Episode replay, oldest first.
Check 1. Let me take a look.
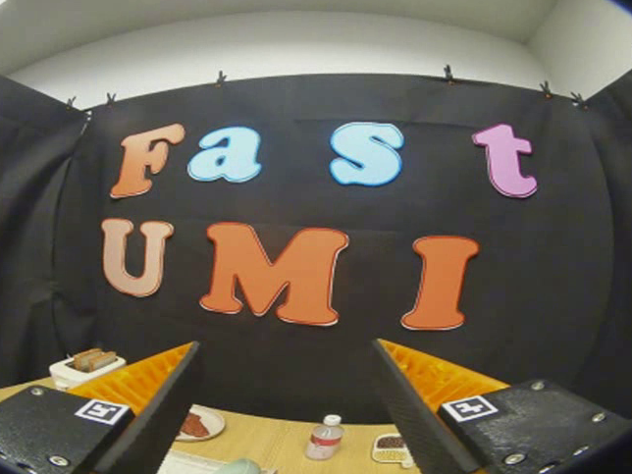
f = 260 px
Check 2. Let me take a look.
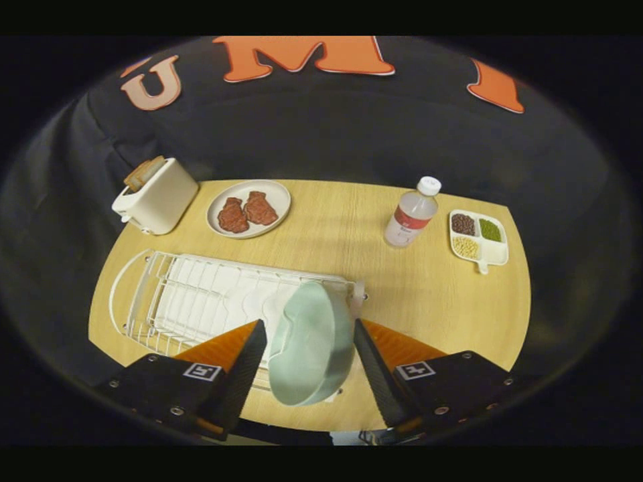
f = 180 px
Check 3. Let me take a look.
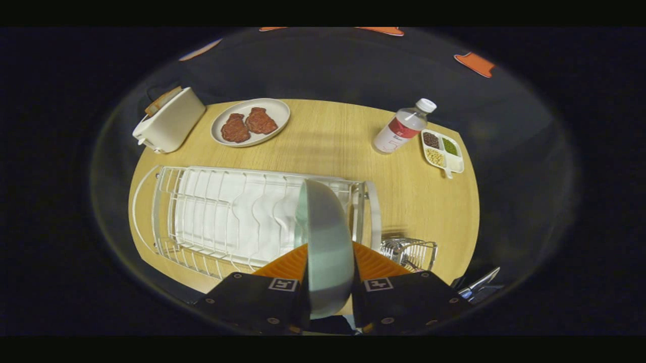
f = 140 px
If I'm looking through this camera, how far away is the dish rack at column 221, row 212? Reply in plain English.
About 230 millimetres from the camera.

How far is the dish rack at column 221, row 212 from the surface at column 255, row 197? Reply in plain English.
I get 87 millimetres.

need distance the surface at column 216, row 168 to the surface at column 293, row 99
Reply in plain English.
About 264 millimetres apart.

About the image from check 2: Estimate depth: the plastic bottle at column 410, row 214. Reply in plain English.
About 255 millimetres.

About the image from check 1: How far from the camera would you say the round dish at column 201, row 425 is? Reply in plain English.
It's 554 millimetres away.

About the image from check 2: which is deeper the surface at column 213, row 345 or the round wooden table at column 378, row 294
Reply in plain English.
That would be the round wooden table at column 378, row 294.

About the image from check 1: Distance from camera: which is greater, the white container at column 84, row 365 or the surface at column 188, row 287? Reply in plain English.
The farther one is the surface at column 188, row 287.

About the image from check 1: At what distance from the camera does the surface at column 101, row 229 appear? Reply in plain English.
It's about 819 millimetres away.

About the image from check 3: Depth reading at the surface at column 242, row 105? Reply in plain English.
Approximately 306 millimetres.

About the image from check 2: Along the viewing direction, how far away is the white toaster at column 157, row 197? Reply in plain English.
Approximately 318 millimetres.

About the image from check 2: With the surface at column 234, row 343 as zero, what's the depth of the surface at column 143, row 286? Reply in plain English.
by 172 millimetres

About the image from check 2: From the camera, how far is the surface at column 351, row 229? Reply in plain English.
Around 373 millimetres.

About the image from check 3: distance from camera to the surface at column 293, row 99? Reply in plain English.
Around 336 millimetres.

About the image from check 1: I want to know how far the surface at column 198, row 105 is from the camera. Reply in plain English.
829 millimetres.

